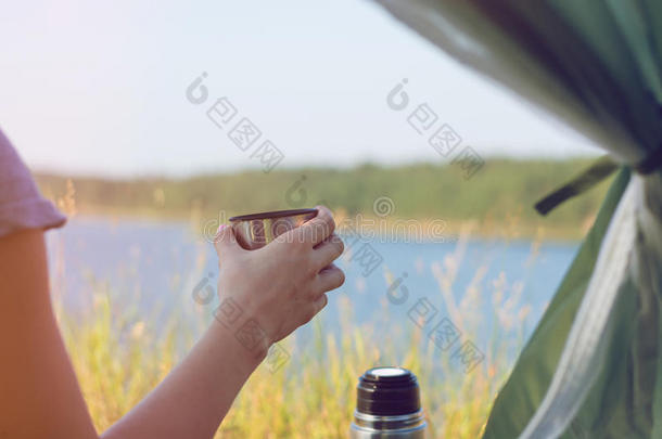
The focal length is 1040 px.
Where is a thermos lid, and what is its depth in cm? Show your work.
Location: (387, 392)
Edges: (357, 392), (418, 391)
Apparent size = √((418 - 357)² + (392 - 391)²) = 61 px
True size ≈ 4.8 cm
Distance = focal length · true size / apparent size = 1040 · 4.8 / 61 = 81.8 cm
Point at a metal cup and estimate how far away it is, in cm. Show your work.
Location: (267, 226)
Edges: (234, 234), (316, 212)
Apparent size = √((316 - 234)² + (234 - 212)²) = 85 px
True size ≈ 7.0 cm
Distance = focal length · true size / apparent size = 1040 · 7.0 / 85 = 85.6 cm
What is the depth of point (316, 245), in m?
0.883
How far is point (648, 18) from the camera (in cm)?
93.5
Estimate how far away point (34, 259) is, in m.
0.728
